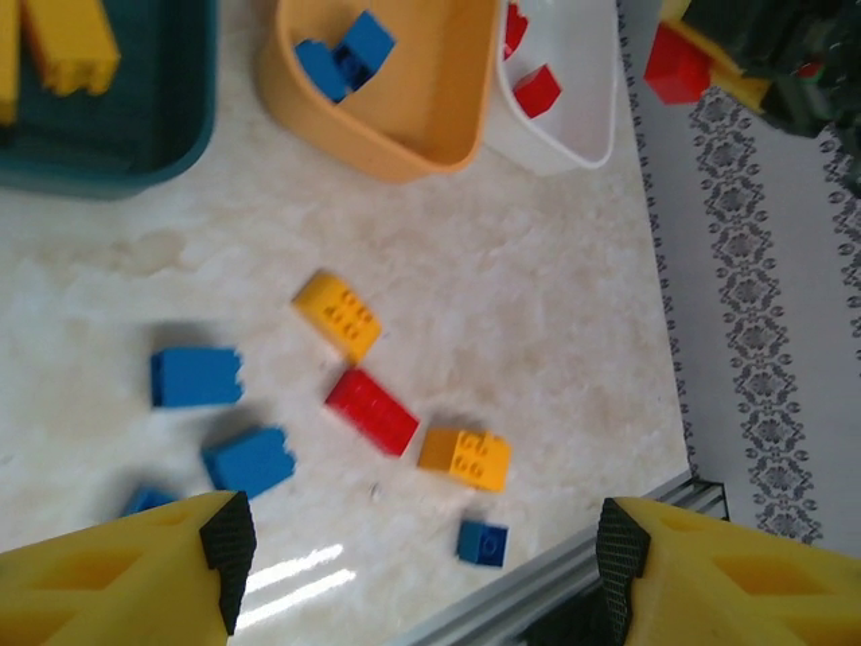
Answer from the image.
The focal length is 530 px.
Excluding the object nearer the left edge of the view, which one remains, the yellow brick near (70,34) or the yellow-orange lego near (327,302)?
the yellow-orange lego

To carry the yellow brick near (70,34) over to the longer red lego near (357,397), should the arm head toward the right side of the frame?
yes

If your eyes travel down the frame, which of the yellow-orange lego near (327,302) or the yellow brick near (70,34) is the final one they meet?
the yellow-orange lego

